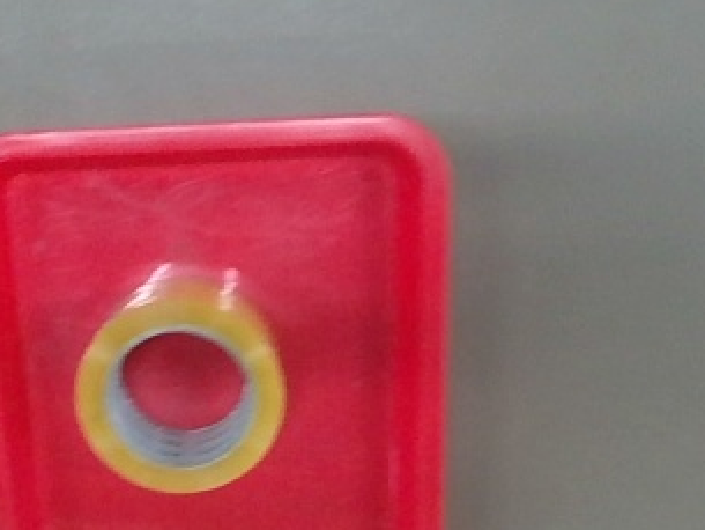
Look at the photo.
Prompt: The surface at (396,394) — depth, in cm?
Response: around 54 cm

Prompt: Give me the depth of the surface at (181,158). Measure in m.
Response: around 0.48 m

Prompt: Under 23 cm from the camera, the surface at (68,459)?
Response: nope

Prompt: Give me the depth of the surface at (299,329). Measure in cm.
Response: around 52 cm

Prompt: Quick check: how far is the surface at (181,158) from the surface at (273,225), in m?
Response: around 0.06 m

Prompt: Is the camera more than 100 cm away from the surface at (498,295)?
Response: nope

